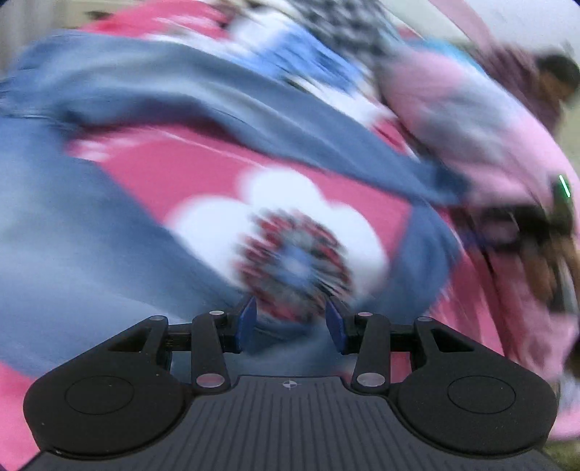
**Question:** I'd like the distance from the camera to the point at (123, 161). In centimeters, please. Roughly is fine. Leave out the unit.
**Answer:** 20

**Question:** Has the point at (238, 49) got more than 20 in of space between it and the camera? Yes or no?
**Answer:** no

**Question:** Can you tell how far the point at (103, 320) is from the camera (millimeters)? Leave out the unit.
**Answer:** 139

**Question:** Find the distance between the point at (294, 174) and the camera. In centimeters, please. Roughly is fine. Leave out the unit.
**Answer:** 30

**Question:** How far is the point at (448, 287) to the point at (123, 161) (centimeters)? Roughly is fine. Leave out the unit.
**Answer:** 43

